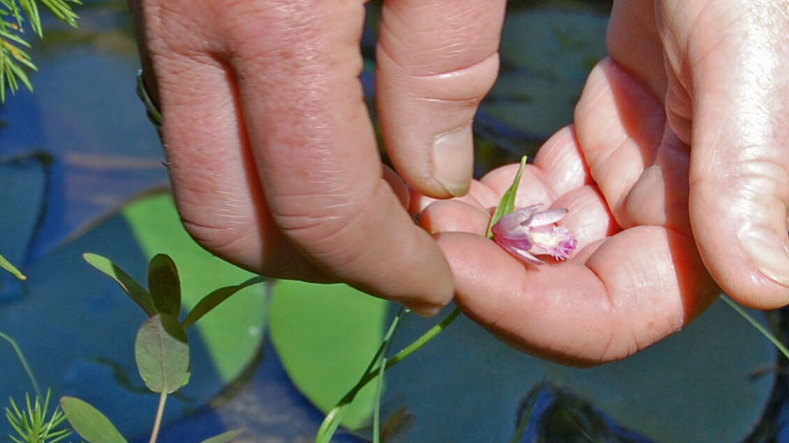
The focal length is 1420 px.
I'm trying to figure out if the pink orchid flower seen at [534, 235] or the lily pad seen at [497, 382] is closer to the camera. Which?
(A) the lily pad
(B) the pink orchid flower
B

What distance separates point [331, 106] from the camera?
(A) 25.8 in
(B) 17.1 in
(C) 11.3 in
C

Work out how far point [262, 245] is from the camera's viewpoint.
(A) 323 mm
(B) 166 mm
A

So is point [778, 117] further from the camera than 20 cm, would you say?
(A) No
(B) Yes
B

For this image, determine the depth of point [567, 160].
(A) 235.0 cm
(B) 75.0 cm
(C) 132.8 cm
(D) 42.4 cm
D

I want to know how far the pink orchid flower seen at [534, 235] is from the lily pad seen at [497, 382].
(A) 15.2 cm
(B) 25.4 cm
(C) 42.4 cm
A

